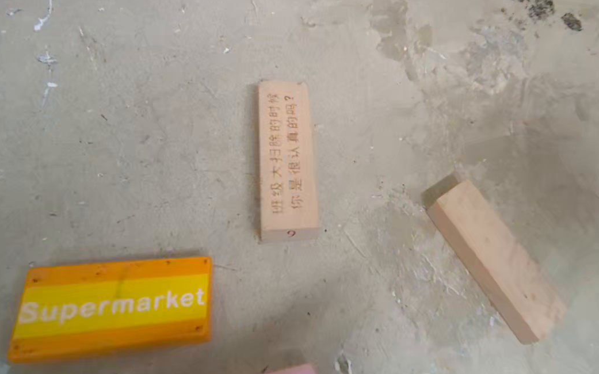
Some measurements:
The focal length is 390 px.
Between pixel (53,299) and the printed plank at (287,159), what's the distance, in centimetres? Answer in a sentence. I get 9.4 centimetres.
In this image, which is closer: the printed plank at (287,159) or pixel (302,37)? Answer in a sentence. The printed plank at (287,159) is closer to the camera.
Compute the depth of pixel (267,108) in camera coordinates. Report lengths in centimetres. Answer in a sentence. Pixel (267,108) sits about 19.5 centimetres away.
Could you tell me how far apart pixel (205,27) and pixel (556,248) really are, in centimetres? Tell me briefly. roughly 22.6 centimetres
depth of pixel (53,299)
Report lengths in centimetres. Answer in a sentence. The depth is 15.5 centimetres.
Could you tell me how far apart pixel (559,306) and pixel (267,108) really are, in centimetres? Tell me briefly. Somewhere around 16.4 centimetres.
depth of pixel (205,27)
Report lengths in centimetres. Tell me briefly. 23.3 centimetres.
How far is pixel (509,103) from me, looking through this camera, in centimetres? Answer in a sentence. That's 22.8 centimetres.
